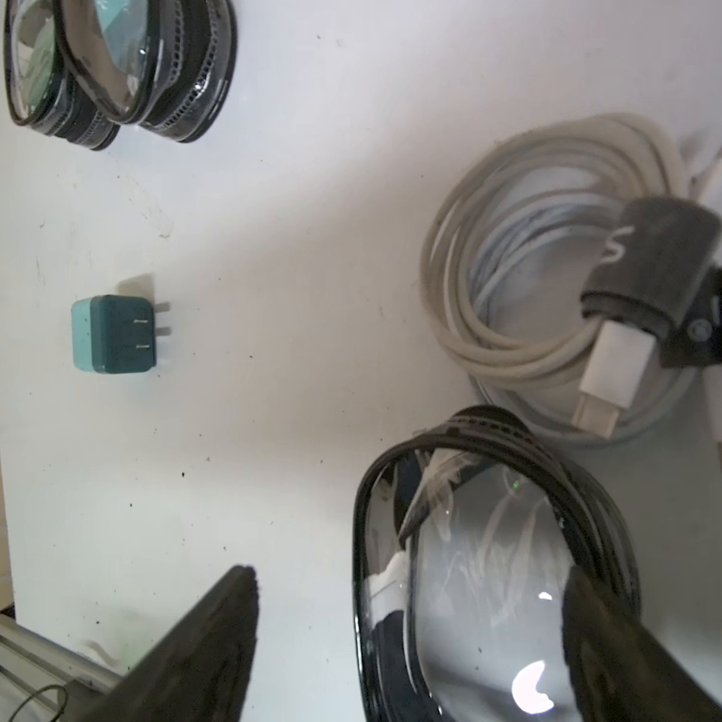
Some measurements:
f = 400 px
The estimated width of the plug adapter is 4.6 centimetres.
The photo places the plug adapter at a depth of 22.1 centimetres.
